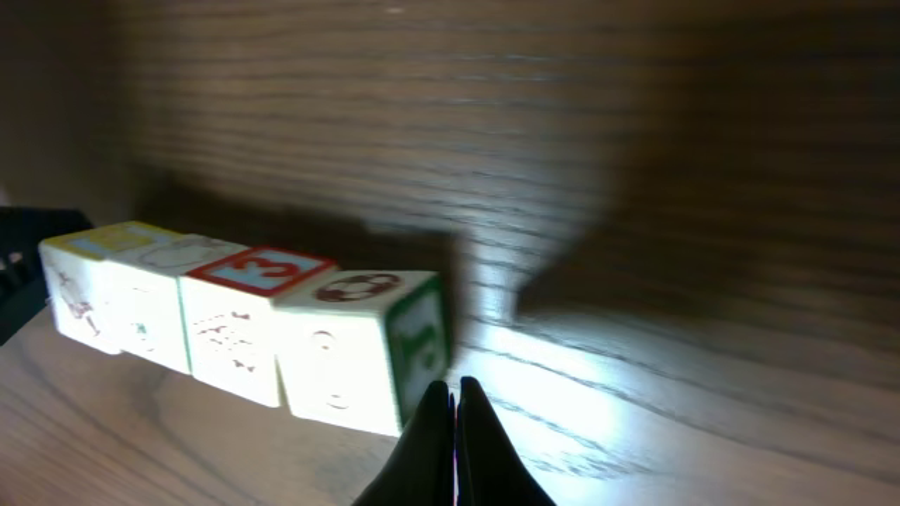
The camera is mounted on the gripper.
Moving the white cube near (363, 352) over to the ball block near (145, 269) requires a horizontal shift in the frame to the left.
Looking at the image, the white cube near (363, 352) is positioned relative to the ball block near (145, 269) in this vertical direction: down.
